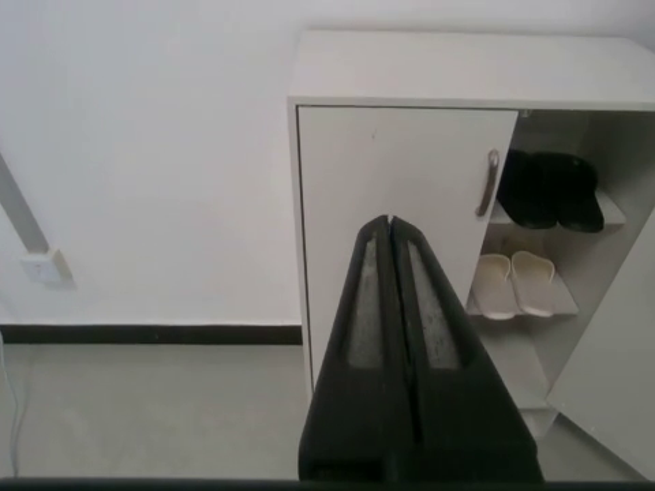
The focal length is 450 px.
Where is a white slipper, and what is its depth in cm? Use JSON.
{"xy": [532, 266], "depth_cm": 92.0}
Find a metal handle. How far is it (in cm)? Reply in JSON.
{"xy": [493, 154], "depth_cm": 54.8}
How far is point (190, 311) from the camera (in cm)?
113.1
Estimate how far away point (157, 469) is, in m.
0.98
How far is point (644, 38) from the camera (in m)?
0.75
